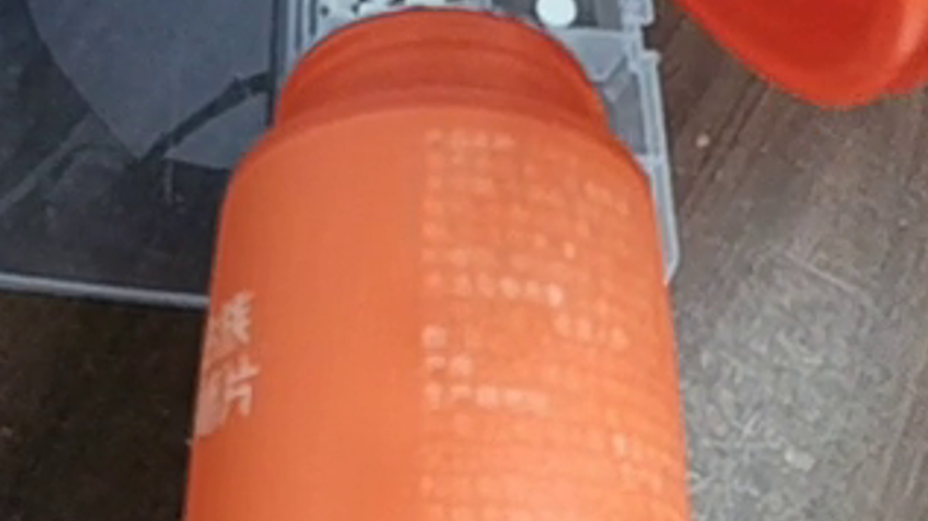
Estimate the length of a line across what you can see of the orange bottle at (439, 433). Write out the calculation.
Physical size: about 4.7 cm
Edge pixels: (197, 433), (680, 433)
Size in pixels = 680 - 197 = 483 px
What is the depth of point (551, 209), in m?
0.095
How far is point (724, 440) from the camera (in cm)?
17.9
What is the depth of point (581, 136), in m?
0.103
